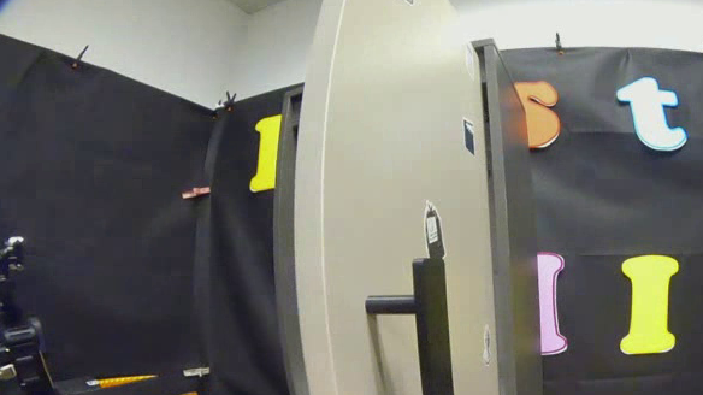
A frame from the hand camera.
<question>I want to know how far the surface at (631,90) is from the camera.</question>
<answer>84.6 centimeters.</answer>
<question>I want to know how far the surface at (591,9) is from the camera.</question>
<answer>102.9 centimeters.</answer>
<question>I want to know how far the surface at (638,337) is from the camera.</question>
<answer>68.4 centimeters.</answer>
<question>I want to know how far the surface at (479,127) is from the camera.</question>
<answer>46.2 centimeters.</answer>
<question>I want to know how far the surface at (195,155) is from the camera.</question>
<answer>142.5 centimeters.</answer>
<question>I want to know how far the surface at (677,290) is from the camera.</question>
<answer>66.1 centimeters.</answer>
